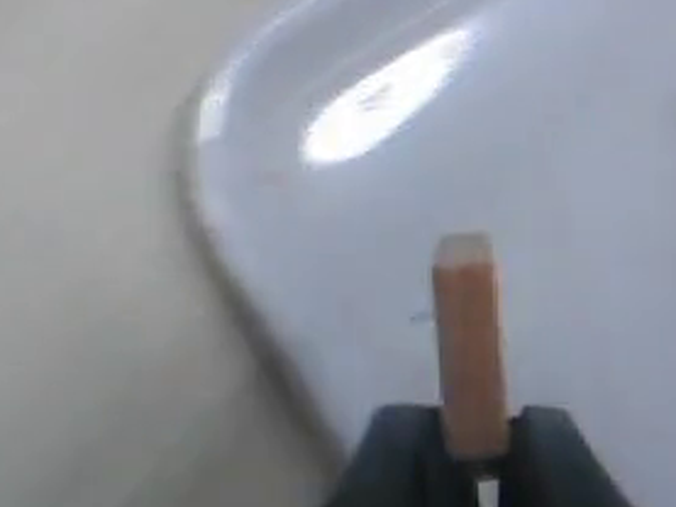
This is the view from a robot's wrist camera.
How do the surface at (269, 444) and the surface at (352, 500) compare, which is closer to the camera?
the surface at (352, 500)
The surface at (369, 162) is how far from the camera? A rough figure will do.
0.23 m
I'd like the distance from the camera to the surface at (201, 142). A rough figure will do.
0.22 m
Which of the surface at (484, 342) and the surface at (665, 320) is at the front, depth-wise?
the surface at (484, 342)
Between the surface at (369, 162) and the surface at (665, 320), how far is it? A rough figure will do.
0.07 m
